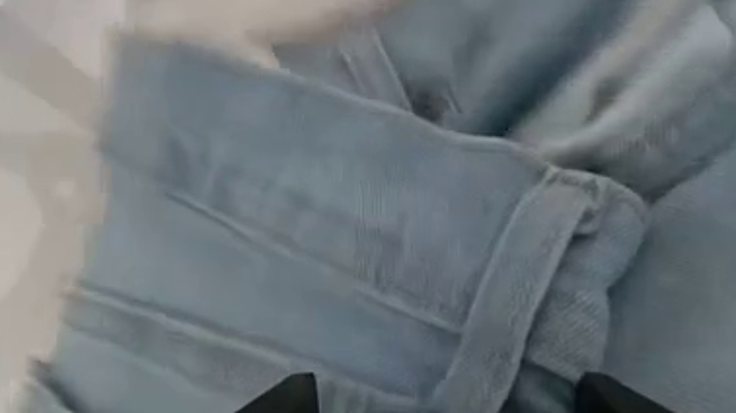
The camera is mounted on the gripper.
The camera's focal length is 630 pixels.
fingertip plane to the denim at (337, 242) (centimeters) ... 3.4
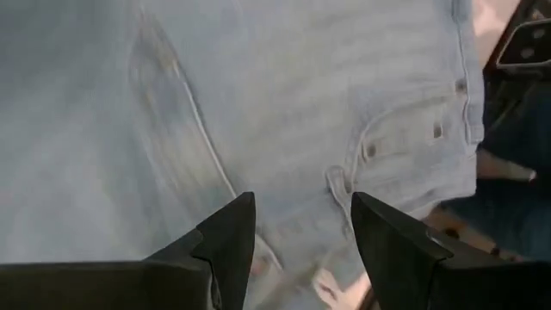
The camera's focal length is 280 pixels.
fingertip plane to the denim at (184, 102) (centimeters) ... 9.4
